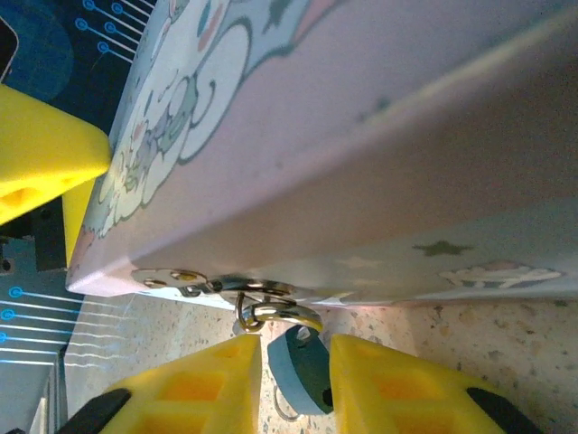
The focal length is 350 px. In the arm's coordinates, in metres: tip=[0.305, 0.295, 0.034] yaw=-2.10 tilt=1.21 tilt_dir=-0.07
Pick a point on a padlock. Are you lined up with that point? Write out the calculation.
Padlock: pixel (298, 366)
Spot straight below the gripper: (358, 361)
Gap right in the image ≈ -0.008 m
Gap up in the image ≈ -0.002 m
Image right, in the arm's axes = (cos(yaw), sin(yaw)) = (cos(-2.10), sin(-2.10)) = (-0.505, -0.863)
Image up, in the arm's axes = (-sin(yaw), cos(yaw)) = (0.863, -0.505)
Move = gap right × image right + gap up × image up = -0.008 × (-0.505, -0.863) + (-0.002) × (0.863, -0.505) = (0.002, 0.008) m
Goal = tip + move = (0.305, 0.295) + (0.002, 0.008) = (0.307, 0.303) m
Distance to move = √(0.002² + 0.008²) = 0.008 m
Lined up (within 0.02 m)? 0.008 < 0.02, so yes
